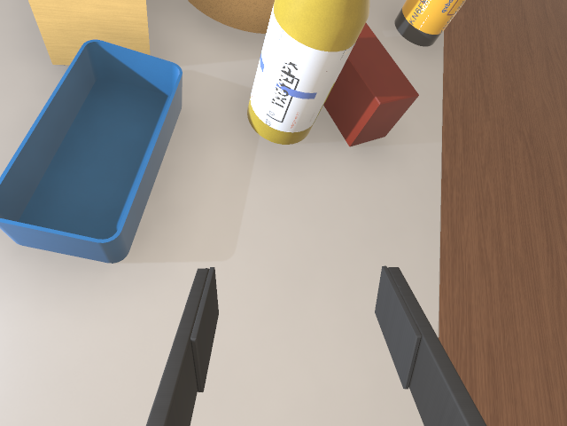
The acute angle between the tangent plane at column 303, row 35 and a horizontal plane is 90°.
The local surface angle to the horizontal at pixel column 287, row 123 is 90°.
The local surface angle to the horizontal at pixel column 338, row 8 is 65°.
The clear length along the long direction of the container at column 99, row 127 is 12.9 centimeters.
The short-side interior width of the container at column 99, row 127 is 5.9 centimeters.
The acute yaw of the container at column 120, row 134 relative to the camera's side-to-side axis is 82°.
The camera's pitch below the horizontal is 60°.
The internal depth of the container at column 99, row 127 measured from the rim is 3.0 centimeters.
